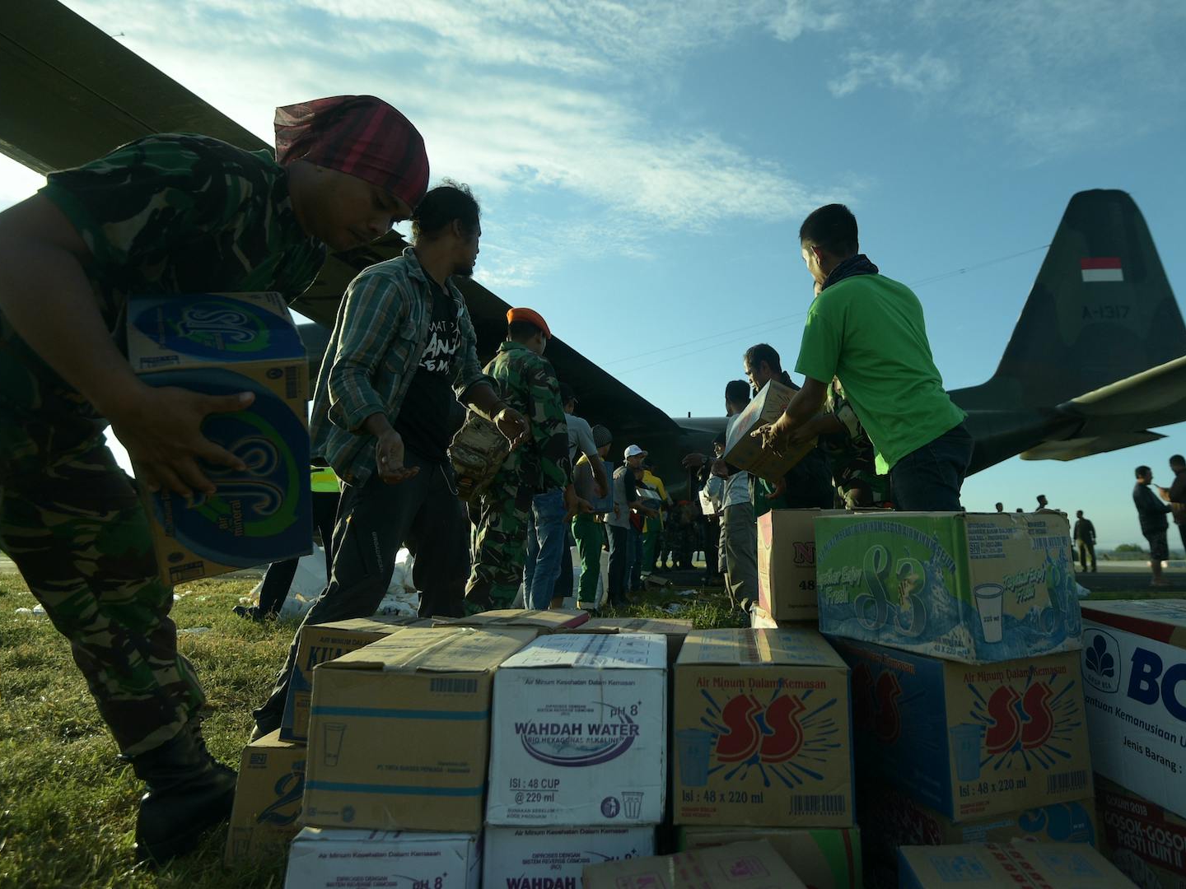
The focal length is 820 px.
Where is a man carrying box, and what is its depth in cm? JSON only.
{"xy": [400, 422], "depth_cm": 223.9}
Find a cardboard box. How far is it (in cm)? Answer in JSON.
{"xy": [249, 433], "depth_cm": 126.2}
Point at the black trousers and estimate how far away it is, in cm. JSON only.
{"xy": [376, 550], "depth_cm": 204.7}
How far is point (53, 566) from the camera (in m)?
1.476
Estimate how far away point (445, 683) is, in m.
1.329
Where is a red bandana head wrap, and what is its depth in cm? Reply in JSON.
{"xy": [356, 142], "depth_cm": 146.6}
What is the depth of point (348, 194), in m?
1.468
